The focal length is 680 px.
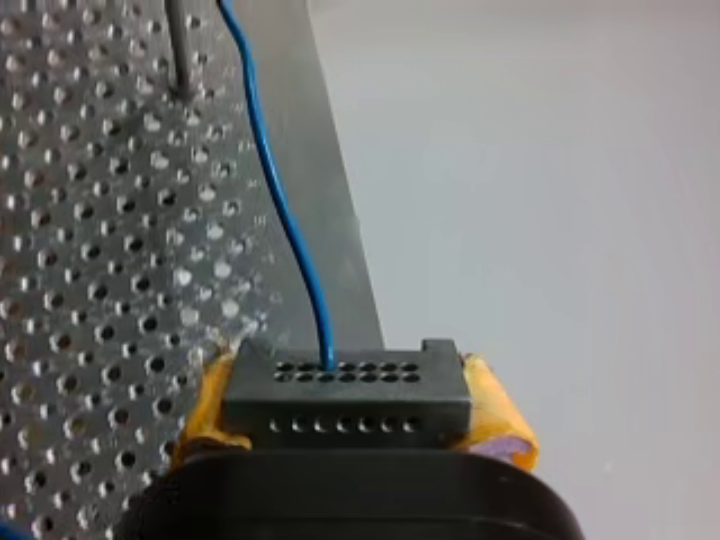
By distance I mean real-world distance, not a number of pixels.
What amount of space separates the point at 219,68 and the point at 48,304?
147 mm

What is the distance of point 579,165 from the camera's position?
0.390m

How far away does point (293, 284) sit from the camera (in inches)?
13.36

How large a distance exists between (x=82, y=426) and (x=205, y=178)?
0.133 metres

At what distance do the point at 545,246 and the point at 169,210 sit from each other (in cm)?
20.0

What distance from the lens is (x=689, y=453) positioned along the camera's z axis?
1.209 feet

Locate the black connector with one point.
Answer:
[347,376]

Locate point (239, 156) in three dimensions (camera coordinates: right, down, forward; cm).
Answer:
(-6.2, -5.8, 34.7)

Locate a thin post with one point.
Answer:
[178,43]

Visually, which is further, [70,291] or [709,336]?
[709,336]

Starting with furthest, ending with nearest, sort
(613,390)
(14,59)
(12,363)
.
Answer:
1. (613,390)
2. (14,59)
3. (12,363)

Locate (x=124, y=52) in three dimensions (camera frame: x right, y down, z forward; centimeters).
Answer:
(-12.0, -11.1, 34.7)

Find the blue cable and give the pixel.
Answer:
(289, 226)

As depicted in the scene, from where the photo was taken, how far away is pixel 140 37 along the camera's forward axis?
350 mm

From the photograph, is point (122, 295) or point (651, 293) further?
point (651, 293)

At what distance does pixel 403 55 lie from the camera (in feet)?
1.262

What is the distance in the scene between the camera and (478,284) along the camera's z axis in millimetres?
363

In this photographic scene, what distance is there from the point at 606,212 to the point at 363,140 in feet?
0.465

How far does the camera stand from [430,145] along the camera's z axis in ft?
1.228

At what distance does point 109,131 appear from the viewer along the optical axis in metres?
0.342
